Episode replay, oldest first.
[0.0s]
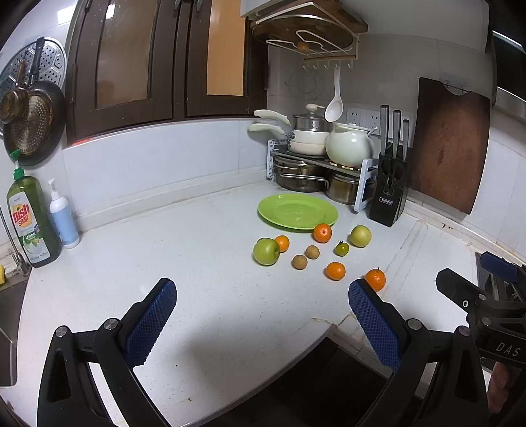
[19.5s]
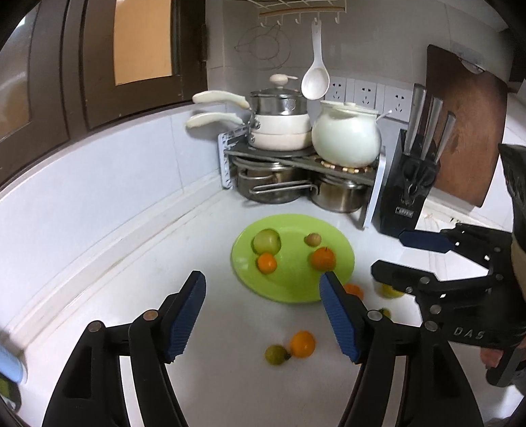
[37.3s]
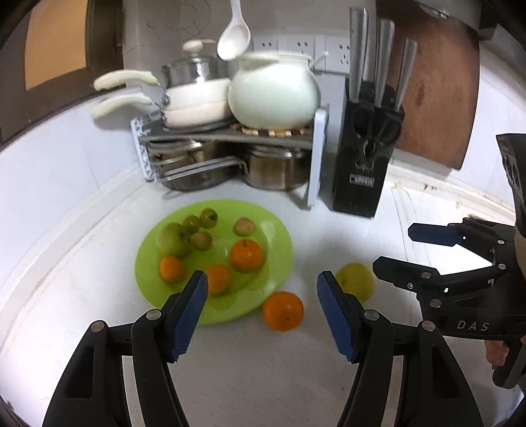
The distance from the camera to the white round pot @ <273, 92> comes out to 262 millimetres.
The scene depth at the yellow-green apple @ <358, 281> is 198 millimetres.
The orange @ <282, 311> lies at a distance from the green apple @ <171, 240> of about 164 millimetres.
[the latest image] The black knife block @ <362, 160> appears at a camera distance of 298 millimetres.
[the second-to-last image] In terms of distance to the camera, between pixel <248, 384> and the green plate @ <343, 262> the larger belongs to the green plate @ <343, 262>.
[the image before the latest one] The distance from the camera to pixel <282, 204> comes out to 537 millimetres.
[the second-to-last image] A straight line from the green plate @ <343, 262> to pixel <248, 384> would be 256 millimetres long.
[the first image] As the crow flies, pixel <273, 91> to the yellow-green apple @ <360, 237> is 677 millimetres.
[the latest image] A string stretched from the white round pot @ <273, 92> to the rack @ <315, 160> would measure 117 millimetres.
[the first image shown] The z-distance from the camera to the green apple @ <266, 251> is 367 millimetres.
